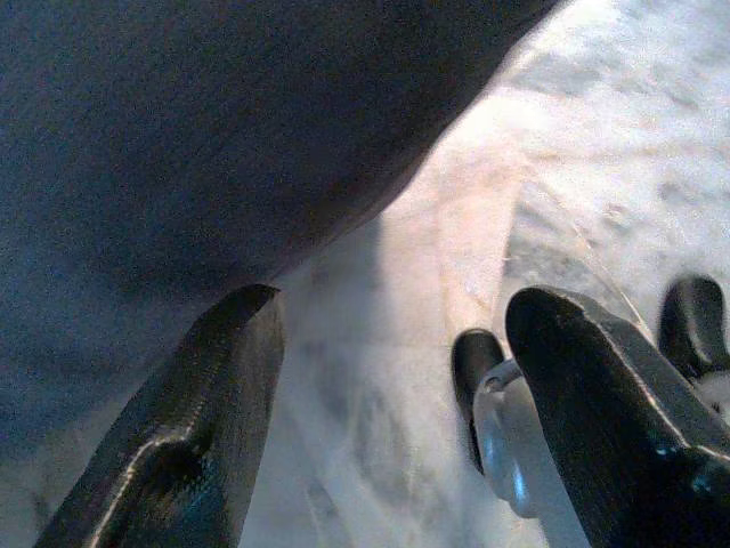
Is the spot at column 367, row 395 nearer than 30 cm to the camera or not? no
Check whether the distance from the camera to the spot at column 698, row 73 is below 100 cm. yes
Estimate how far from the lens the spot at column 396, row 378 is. That's 62.6 cm.
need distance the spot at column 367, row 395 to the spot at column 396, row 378 That's roughly 4.6 cm.
